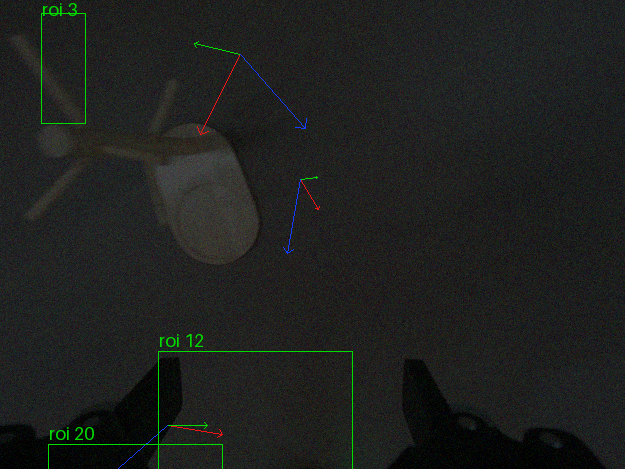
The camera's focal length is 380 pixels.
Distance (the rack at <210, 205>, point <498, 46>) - 47.6 centimeters.
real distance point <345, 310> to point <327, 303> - 3.2 centimeters.
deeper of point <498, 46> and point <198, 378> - Point <198, 378>.
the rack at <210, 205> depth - 58.2 centimeters.
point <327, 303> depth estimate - 61.9 centimeters.
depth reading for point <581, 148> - 55.4 centimeters.
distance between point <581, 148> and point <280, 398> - 62.5 centimeters.
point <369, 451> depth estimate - 68.1 centimeters.
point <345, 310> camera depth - 62.1 centimeters.
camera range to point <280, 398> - 66.3 centimeters.
